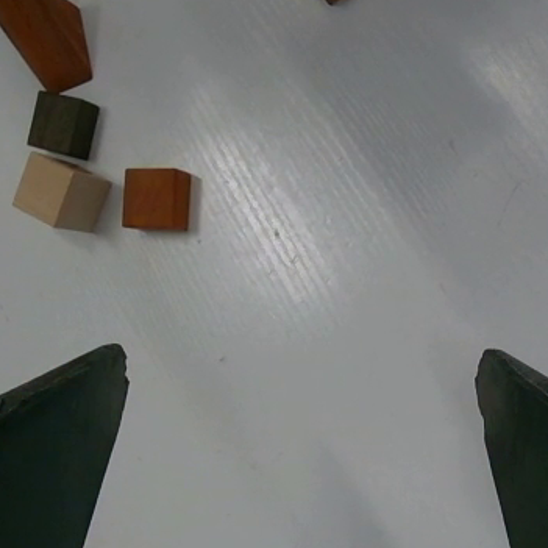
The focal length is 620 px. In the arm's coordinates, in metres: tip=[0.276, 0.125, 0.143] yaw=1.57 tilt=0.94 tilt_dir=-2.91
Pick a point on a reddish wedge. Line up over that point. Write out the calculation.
Reddish wedge: pixel (36, 27)
Going straight down, the gripper lands at: (402, 334)
Gap right in the picture ≈ -0.182 m
Gap up in the picture ≈ 0.155 m
Picture right, in the arm's axes = (cos(yaw), sin(yaw)) = (cos(1.57), sin(1.57)) = (0.001, 1.000)
Picture up, in the arm's axes = (-sin(yaw), cos(yaw)) = (-1.000, 0.001)
Move = gap right × picture right + gap up × picture up = -0.182 × (0.001, 1.000) + 0.155 × (-1.000, 0.001) = (-0.155, -0.182) m
Target = tip + move = (0.276, 0.125) + (-0.155, -0.182) = (0.121, -0.057) m
Length of the move = √((-0.155)² + (-0.182)²) = 0.239 m
Lined up before the move (within 0.02 m)? 0.239 ≥ 0.02, so no
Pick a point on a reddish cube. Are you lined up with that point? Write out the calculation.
Reddish cube: pixel (156, 199)
Going straight down, the gripper lands at: (402, 334)
Gap right in the picture ≈ -0.117 m
Gap up in the picture ≈ 0.065 m
Picture right, in the arm's axes = (cos(yaw), sin(yaw)) = (cos(1.57), sin(1.57)) = (0.001, 1.000)
Picture up, in the arm's axes = (-sin(yaw), cos(yaw)) = (-1.000, 0.001)
Move = gap right × picture right + gap up × picture up = -0.117 × (0.001, 1.000) + 0.065 × (-1.000, 0.001) = (-0.065, -0.117) m
Target = tip + move = (0.276, 0.125) + (-0.065, -0.117) = (0.211, 0.008) m
Length of the move = √((-0.065)² + (-0.117)²) = 0.134 m
Lined up (within 0.02 m)? 0.134 ≥ 0.02, so no
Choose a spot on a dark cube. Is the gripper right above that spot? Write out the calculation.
Dark cube: pixel (63, 125)
Going straight down, the gripper lands at: (402, 334)
Gap right in the picture ≈ -0.174 m
Gap up in the picture ≈ 0.106 m
Picture right, in the arm's axes = (cos(yaw), sin(yaw)) = (cos(1.57), sin(1.57)) = (0.001, 1.000)
Picture up, in the arm's axes = (-sin(yaw), cos(yaw)) = (-1.000, 0.001)
Move = gap right × picture right + gap up × picture up = -0.174 × (0.001, 1.000) + 0.106 × (-1.000, 0.001) = (-0.106, -0.174) m
Target = tip + move = (0.276, 0.125) + (-0.106, -0.174) = (0.170, -0.049) m
Length of the move = √((-0.106)² + (-0.174)²) = 0.204 m
Lined up (within 0.02 m)? 0.204 ≥ 0.02, so no
